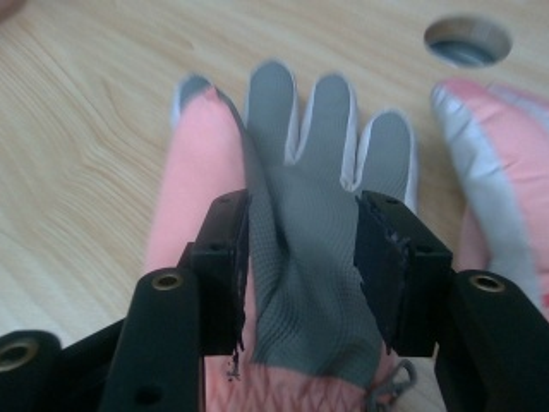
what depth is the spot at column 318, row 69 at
23cm

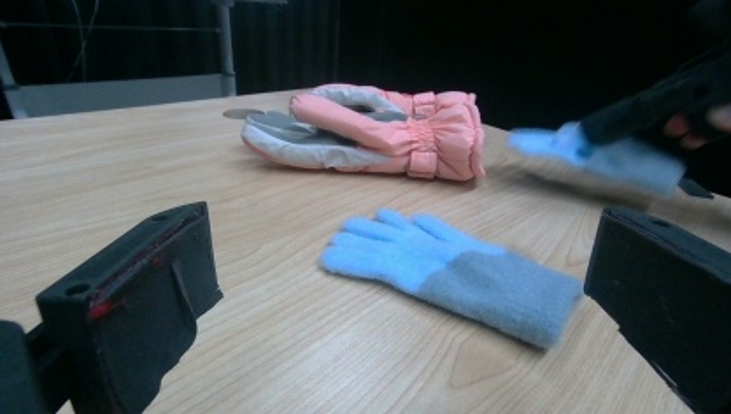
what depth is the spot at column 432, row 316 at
19cm

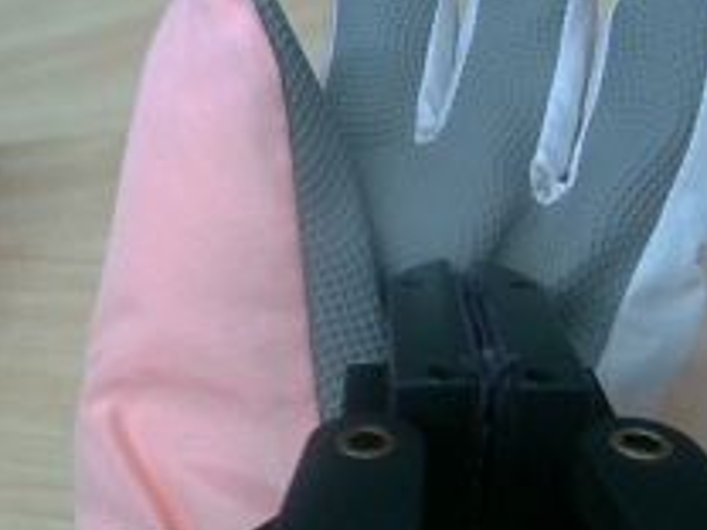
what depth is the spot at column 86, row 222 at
31cm

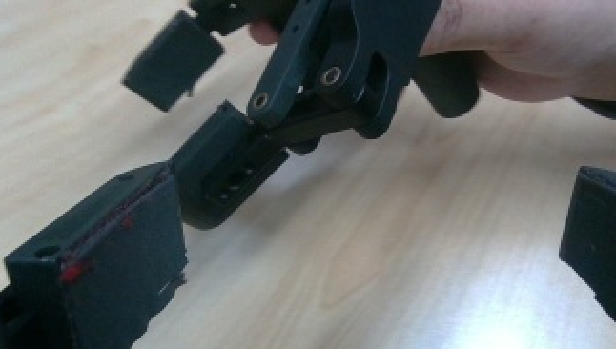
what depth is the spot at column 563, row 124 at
27cm

